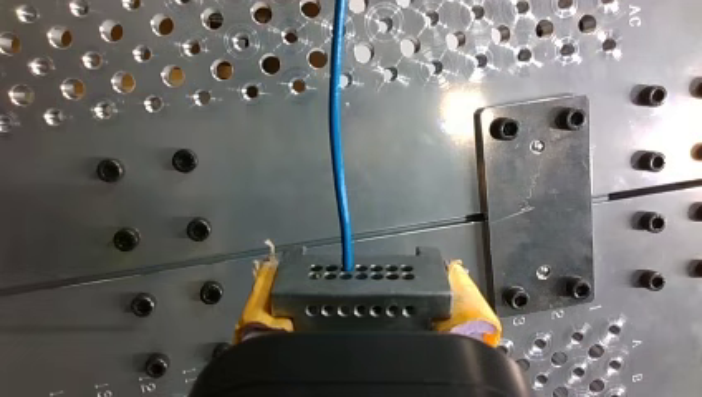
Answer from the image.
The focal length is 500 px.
- Estimate the camera's range to the spot at (565,103). Give it in millimeters.
- roughly 223mm
- How far back from the lens is the spot at (42,313) in millimeters?
- roughly 220mm
- Find the distance between the spot at (578,139) and the spot at (173,103). Give it in millimeters.
- roughly 179mm
- the depth at the spot at (192,232) in millimeters?
- roughly 219mm
- Depth reading at the spot at (578,139) in millimeters?
- roughly 227mm
- How far apart are the spot at (565,103) and the spot at (432,214) in real space, point to point in millimeters?
- roughly 76mm
- How far is the spot at (432,214) from me, looking through this camera in millimeters?
- roughly 232mm
- For this image, determine the depth of the spot at (173,103). Give it in millimeters.
- roughly 208mm
